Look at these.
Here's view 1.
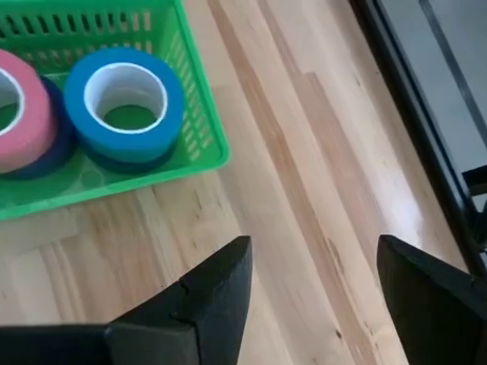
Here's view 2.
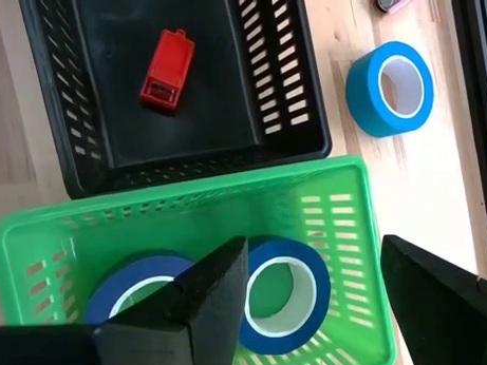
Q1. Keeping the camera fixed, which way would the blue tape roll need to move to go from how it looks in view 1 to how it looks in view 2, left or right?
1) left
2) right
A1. 2

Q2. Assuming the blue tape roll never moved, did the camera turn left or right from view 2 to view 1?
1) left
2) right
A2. 2

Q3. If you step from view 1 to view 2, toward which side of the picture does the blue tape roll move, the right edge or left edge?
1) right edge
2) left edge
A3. 1

